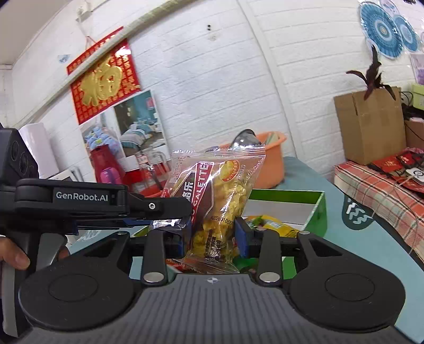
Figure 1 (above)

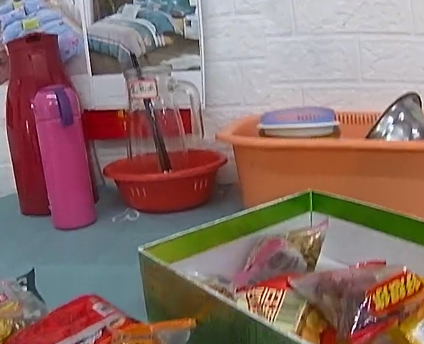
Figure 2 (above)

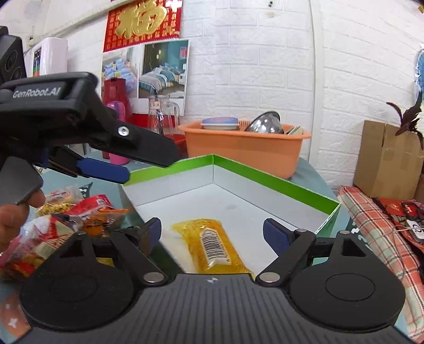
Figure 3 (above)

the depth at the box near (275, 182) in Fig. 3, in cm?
around 29.8 centimetres

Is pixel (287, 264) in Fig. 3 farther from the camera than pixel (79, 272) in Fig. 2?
no

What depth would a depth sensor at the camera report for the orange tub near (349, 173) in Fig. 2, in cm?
around 48.1 centimetres

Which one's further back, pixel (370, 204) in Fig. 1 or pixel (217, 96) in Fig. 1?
pixel (217, 96) in Fig. 1

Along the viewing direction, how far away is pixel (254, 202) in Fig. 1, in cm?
around 36.5 centimetres

